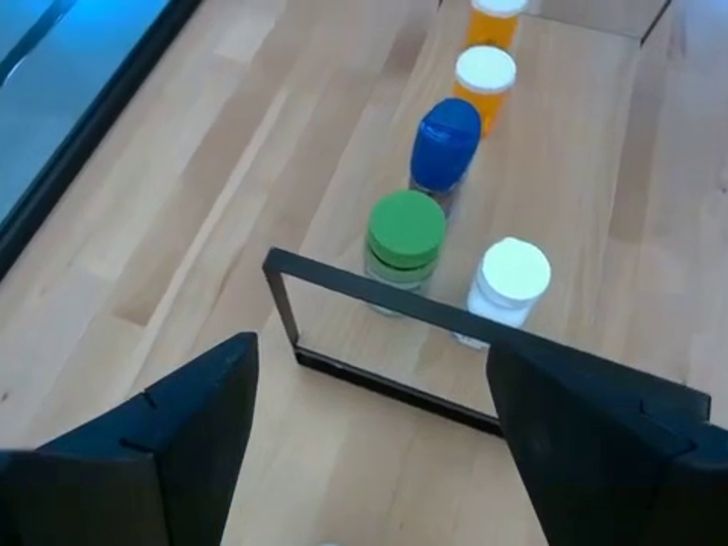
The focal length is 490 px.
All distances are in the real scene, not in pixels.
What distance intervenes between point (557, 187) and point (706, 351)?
6.87 inches

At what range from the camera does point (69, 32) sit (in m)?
1.714

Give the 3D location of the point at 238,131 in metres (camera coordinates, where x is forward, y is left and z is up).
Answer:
(0.495, 0.129, 0.145)

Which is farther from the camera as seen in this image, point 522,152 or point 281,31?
point 281,31

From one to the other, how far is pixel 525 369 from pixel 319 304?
287mm

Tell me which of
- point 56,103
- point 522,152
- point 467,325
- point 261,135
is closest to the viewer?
point 467,325

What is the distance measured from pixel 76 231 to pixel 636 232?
1.672 feet

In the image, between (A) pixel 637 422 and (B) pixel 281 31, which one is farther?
(B) pixel 281 31

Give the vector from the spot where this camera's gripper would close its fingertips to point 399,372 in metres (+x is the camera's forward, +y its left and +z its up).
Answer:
(0.237, -0.022, -0.050)

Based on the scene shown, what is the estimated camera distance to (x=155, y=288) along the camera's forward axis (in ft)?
1.362

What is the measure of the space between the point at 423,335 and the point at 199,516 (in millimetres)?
296

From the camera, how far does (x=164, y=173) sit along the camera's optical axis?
46.9cm

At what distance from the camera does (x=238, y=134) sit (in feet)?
1.616

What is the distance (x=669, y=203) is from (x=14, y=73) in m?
2.008

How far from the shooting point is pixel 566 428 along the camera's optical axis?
0.077m

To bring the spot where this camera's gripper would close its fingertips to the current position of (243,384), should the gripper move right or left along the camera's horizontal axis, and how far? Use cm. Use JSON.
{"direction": "left", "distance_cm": 2.5}

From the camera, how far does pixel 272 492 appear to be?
1.146ft

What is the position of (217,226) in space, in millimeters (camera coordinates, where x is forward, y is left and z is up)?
(444, 136, 43)

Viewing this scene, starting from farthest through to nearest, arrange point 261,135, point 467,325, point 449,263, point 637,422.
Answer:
point 261,135 → point 449,263 → point 467,325 → point 637,422

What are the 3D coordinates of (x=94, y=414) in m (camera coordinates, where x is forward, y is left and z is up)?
(0.366, 0.211, -0.111)

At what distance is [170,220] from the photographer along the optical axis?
44.6 cm

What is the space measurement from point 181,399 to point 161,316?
364 millimetres

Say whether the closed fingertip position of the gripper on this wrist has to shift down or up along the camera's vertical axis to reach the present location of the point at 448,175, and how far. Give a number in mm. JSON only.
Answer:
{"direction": "up", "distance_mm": 84}

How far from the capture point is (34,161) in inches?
57.73

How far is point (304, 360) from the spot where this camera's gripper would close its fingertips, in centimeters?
26.7

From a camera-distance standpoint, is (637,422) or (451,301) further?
(451,301)

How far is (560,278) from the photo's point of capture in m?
0.385
